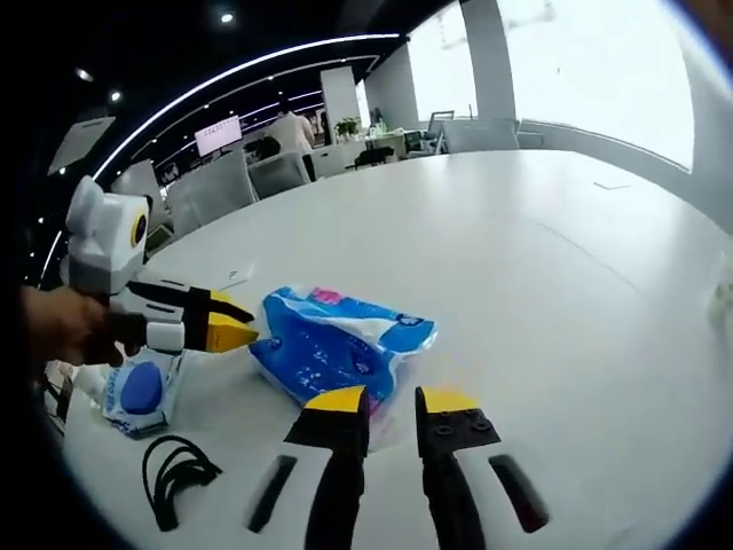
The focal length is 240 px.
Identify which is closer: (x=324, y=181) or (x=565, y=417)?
(x=565, y=417)

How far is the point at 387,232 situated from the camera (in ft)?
1.26

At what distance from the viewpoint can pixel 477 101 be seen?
7.056 ft

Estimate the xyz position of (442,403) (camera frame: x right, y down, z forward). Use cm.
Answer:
(2.3, 5.1, 8.9)

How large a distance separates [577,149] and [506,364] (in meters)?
2.12

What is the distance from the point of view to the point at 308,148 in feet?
7.85

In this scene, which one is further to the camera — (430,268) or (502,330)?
(430,268)

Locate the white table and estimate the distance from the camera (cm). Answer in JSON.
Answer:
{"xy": [550, 264], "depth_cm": 25.7}

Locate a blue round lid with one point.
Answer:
[138, 390]

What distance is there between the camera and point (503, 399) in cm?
14.7

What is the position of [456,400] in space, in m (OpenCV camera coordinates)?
(0.029, 0.051, 0.091)

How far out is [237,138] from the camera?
2401 millimetres

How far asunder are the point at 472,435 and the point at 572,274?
0.26 meters

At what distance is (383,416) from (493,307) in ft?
0.47

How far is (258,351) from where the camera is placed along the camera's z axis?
18.0 centimetres

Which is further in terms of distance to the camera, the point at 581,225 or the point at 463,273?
the point at 581,225

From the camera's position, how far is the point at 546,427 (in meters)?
0.12

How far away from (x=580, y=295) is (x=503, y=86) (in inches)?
106.68

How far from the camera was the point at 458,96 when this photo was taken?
246.1cm

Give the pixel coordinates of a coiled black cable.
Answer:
(178, 470)
